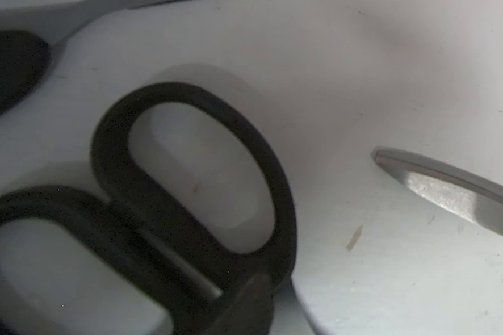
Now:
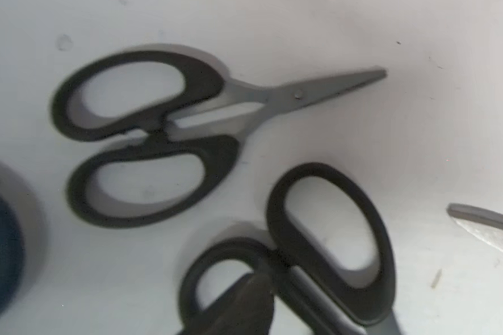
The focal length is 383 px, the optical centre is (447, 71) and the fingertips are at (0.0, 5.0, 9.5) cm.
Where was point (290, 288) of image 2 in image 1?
[130, 257]
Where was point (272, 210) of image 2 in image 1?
[105, 148]
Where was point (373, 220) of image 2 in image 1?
[268, 166]
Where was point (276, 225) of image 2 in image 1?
[112, 170]
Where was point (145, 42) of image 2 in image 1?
out of view
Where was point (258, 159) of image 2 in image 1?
[83, 72]
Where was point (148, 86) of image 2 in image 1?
out of view
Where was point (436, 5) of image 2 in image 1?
out of view
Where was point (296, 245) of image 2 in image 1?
[147, 200]
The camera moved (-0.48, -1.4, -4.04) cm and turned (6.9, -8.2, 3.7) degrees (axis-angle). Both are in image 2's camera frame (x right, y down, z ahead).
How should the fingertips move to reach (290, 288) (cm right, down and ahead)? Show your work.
Match in image 1: (130, 257)
Lens distortion: small
With the camera's turn undone = (130, 257) rotated by (-6.9, 8.2, -3.7) degrees = (209, 313)
Shift in x = 209 - 290 = -81 px
Pixels from centre = 209 - 447 = -238 px
Depth = (focal length * move right - pixels from centre * move ahead) / shift = (383 * (-0.48) - (-238) * (-4.04)) / (-81) = (-183.84 - 961.52) / (-81) = -1145.36 / (-81) = 14.1 cm
Right of the camera ~ -5.8 cm
Down from the camera ~ 7.4 cm
From the fingertips = (right, down, depth) - fingertips = (-5.8, 7.4, 14.1) - (0.0, 5.0, 9.5) = (-5.8, 2.4, 4.6) cm
Is that point where the fingertips would close? no
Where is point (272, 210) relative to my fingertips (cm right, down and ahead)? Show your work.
Match in image 1: (105, 148)
Lens distortion: small
With the camera's turn undone = (105, 148) rotated by (-6.9, 8.2, -3.7) degrees = (190, 205)
Shift in x = 190 - 272 = -82 px
Pixels from centre = 190 - 447 = -257 px
Depth = (focal length * move right - pixels from centre * move ahead) / shift = (383 * (-0.48) - (-257) * (-4.04)) / (-82) = (-183.84 - 1038.28) / (-82) = -1222.12 / (-82) = 14.9 cm
Right of the camera ~ -6.8 cm
Down from the camera ~ 5.1 cm
From the fingertips = (right, down, depth) - fingertips = (-6.8, 5.1, 14.9) - (0.0, 5.0, 9.5) = (-6.8, 0.1, 5.4) cm
Is that point where the fingertips would close? no
